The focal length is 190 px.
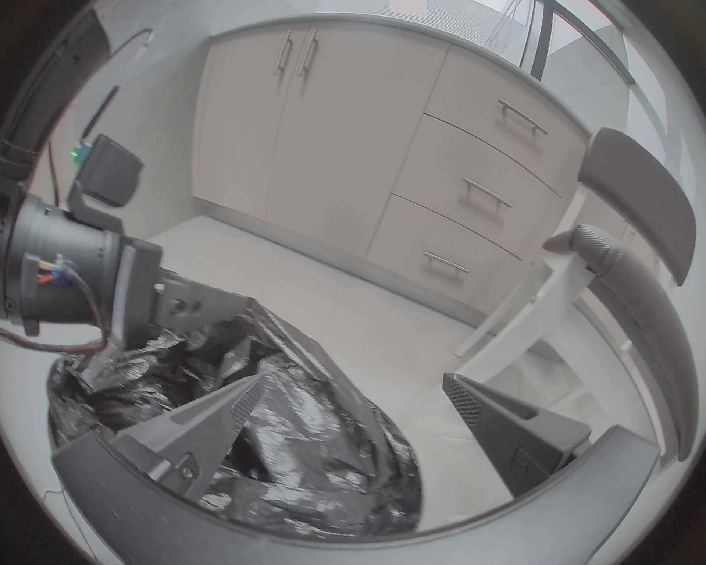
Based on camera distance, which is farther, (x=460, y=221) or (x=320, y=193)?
(x=320, y=193)

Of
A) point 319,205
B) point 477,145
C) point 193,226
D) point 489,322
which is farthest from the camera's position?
point 193,226

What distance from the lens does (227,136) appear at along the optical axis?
469mm

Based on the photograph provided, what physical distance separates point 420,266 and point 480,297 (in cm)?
24.0

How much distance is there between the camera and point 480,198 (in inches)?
16.49

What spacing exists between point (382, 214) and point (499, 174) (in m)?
0.33

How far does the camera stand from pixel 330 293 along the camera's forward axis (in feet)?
1.97

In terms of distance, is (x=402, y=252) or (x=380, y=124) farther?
(x=402, y=252)

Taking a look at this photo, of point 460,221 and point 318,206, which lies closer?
point 460,221

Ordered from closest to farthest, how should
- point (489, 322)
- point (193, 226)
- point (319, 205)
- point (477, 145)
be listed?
point (477, 145)
point (489, 322)
point (319, 205)
point (193, 226)

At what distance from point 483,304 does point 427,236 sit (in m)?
0.32

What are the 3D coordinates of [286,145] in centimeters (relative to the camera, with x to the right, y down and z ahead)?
(-19.2, -39.7, 46.3)

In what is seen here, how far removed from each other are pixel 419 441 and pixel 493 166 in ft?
2.18

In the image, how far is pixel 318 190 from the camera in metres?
0.52

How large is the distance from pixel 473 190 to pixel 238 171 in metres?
0.73

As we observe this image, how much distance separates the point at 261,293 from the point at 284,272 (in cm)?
12.4

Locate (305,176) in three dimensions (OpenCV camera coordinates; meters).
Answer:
(-0.138, -0.308, 0.507)

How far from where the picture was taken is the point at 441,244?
51.5 cm

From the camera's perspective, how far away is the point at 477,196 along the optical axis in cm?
41.9

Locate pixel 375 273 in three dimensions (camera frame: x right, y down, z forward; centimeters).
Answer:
(8.1, -3.0, 69.5)

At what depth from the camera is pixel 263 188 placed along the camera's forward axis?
553 mm

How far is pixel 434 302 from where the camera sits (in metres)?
0.70

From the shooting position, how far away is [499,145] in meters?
0.33
